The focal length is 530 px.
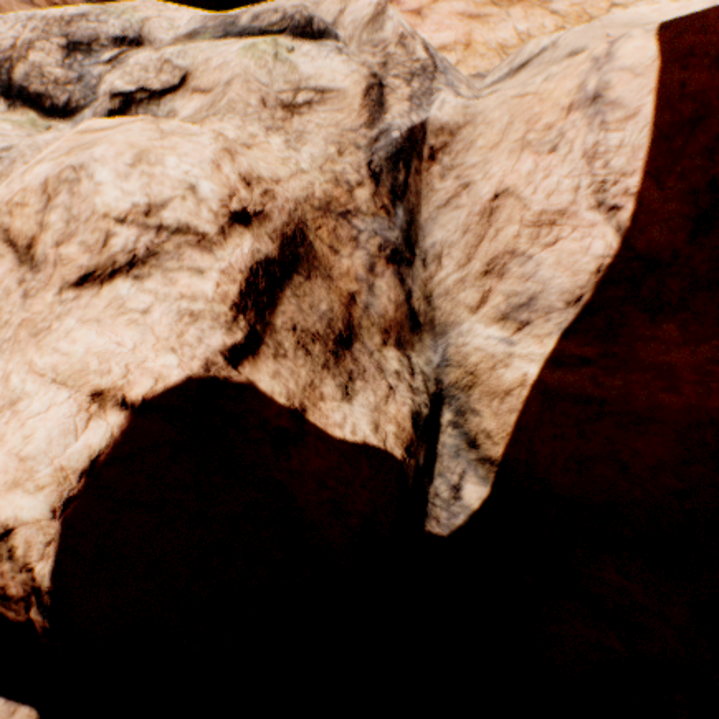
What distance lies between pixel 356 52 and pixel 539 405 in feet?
10.9

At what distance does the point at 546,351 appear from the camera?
10.9 feet

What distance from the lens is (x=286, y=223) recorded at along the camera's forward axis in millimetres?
3236

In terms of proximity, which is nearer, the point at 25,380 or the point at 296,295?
the point at 25,380

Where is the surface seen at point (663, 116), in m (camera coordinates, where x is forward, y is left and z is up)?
(3.19, -1.63, 1.29)

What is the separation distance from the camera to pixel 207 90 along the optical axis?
4526 millimetres

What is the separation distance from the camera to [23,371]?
2.48m

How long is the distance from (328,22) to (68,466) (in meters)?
4.37

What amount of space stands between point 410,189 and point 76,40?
14.7 ft

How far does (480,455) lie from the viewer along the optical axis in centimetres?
353

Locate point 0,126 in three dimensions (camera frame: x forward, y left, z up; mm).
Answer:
(5350, 3626, 2321)

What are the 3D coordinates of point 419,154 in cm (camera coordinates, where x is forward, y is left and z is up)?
(422, -42, 151)

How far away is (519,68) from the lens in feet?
15.6

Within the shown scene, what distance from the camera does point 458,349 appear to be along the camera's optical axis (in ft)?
12.3

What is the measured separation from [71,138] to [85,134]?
4.0 inches

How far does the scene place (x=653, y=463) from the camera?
277 cm

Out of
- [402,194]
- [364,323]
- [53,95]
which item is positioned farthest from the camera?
[53,95]

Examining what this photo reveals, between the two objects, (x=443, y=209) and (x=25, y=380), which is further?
(x=443, y=209)

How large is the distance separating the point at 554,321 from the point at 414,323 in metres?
0.94

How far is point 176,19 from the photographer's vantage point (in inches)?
238

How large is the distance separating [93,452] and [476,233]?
282 centimetres

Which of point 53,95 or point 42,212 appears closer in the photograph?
point 42,212

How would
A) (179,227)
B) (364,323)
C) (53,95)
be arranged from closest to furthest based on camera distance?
(179,227) → (364,323) → (53,95)
